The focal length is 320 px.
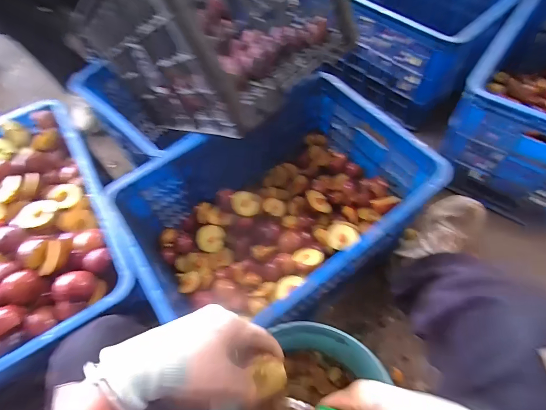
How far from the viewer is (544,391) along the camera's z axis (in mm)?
289

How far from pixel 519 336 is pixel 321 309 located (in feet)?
1.461

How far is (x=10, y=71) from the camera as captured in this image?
1.419 metres

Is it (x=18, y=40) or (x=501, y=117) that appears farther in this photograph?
(x=18, y=40)

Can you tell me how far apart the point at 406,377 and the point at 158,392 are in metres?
0.602

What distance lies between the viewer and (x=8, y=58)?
4.606ft

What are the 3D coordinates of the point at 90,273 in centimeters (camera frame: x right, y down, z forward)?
(-29.1, 11.0, 51.7)

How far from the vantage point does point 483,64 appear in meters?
0.694

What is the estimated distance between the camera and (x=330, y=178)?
81.9 cm

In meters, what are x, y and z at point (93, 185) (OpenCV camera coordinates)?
(-0.337, -0.038, 0.610)

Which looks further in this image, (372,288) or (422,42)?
(422,42)

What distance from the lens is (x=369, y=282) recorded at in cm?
73.8

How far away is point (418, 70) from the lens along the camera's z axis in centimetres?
88.6

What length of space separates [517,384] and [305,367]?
392 mm

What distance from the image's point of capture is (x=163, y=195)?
0.683 metres

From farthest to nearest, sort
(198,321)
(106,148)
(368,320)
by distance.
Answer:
(106,148) → (368,320) → (198,321)

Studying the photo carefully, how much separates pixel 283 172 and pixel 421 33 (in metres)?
0.498

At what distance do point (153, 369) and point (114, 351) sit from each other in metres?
0.037

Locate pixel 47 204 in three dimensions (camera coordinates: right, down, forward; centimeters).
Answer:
(-42.9, -0.1, 61.5)

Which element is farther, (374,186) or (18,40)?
(18,40)

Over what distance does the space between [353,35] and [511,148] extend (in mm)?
429

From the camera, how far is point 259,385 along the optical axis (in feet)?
1.008

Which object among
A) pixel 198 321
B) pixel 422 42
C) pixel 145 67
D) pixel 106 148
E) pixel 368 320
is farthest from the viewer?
pixel 106 148
